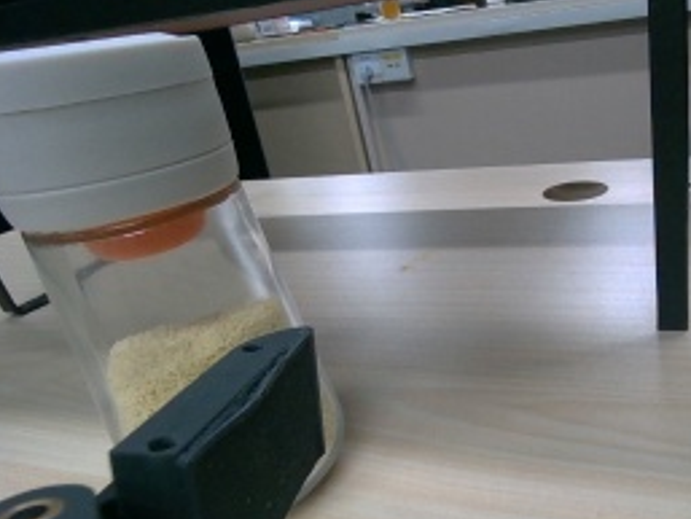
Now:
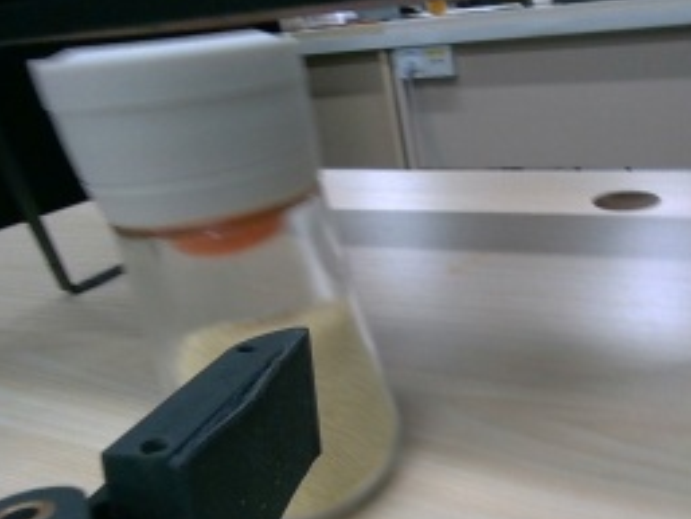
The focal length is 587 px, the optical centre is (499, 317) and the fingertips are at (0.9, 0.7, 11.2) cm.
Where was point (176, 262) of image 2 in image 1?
[95, 267]
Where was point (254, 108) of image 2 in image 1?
[161, 107]
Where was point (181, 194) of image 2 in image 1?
[93, 197]
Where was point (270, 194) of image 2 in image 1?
[189, 194]
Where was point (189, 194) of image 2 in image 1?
[101, 197]
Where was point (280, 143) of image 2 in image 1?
[196, 141]
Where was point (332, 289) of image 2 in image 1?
[263, 287]
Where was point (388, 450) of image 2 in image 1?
[332, 445]
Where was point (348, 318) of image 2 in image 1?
[280, 316]
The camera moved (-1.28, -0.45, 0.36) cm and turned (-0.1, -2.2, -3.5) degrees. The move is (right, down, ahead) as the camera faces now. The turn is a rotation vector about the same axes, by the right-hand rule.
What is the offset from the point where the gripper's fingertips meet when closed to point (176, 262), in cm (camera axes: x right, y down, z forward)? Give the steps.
Same point in image 1: (95, 267)
Lens distortion: small
Corrected for the turn = (95, 267) rotated by (0.1, 2.2, 3.5) degrees = (131, 244)
Shift in x = 131 - 176 = -45 px
Pixels from centre = 131 - 499 = -368 px
Depth = (focal length * move right - pixels from centre * move ahead) / shift = (587 * (-1.28) - (-368) * 0.36) / (-45) = (-751.36 - (-132.48)) / (-45) = -618.88 / (-45) = 13.8 cm
Right of the camera = (x - centre x) * depth / focal length = (176 - 499) * 13.8 / 587 = -7.6 cm
Down from the camera = (y - centre y) * depth / focal length = (262 - 317) * 13.8 / 587 = -1.3 cm
Offset = (right, down, depth) - fingertips = (-7.6, -1.3, 13.8) - (0.9, 0.7, 11.2) = (-8.5, -2.0, 2.6) cm
Between the fingers? no
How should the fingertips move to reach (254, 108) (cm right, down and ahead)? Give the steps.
Same point in image 1: (161, 107)
Lens distortion: small
Corrected for the turn = (161, 107) rotated by (0.1, 2.2, 3.5) degrees = (203, 91)
Shift in x = 203 - 254 = -51 px
Pixels from centre = 203 - 499 = -296 px
Depth = (focal length * move right - pixels from centre * move ahead) / shift = (587 * (-1.28) - (-296) * 0.36) / (-51) = (-751.36 - (-106.56)) / (-51) = -644.8 / (-51) = 12.6 cm
Right of the camera = (x - centre x) * depth / focal length = (254 - 499) * 12.6 / 587 = -5.3 cm
Down from the camera = (y - centre y) * depth / focal length = (108 - 317) * 12.6 / 587 = -4.5 cm
Offset = (right, down, depth) - fingertips = (-5.3, -4.5, 12.6) - (0.9, 0.7, 11.2) = (-6.2, -5.2, 1.4) cm
Between the fingers? no
